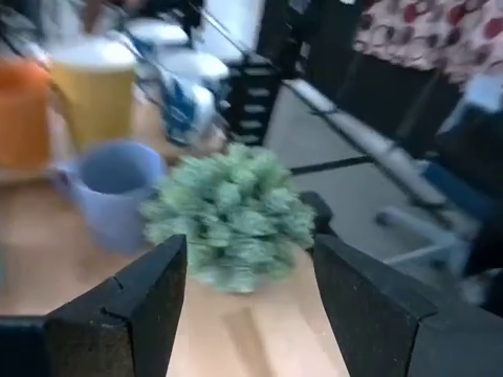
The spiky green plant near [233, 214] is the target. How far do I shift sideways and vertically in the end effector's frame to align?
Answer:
0.3 centimetres left, 5.8 centimetres down
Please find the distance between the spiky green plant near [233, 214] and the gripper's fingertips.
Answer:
~17.1 centimetres
